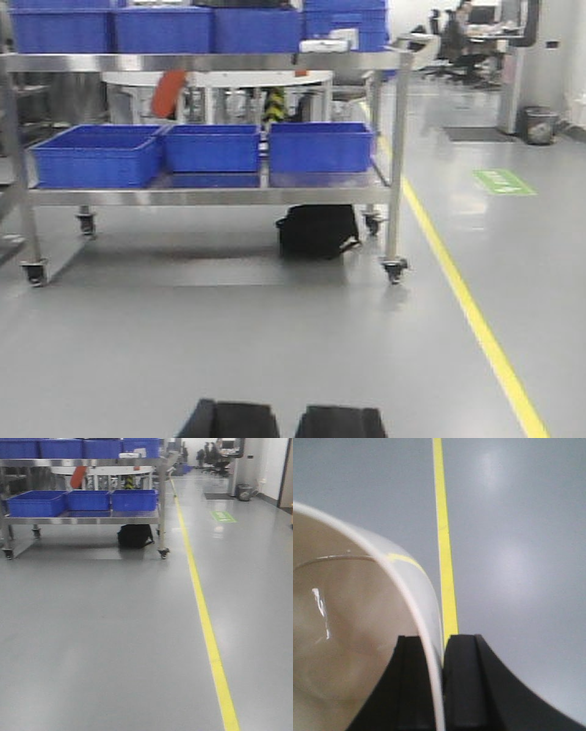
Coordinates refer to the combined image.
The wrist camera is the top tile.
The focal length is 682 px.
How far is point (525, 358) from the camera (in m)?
2.103
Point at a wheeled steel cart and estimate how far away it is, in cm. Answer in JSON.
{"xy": [202, 63], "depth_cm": 246.1}
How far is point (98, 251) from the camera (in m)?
3.132
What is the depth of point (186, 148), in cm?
293.7
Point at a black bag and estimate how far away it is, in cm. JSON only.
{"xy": [314, 230], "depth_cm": 296.7}
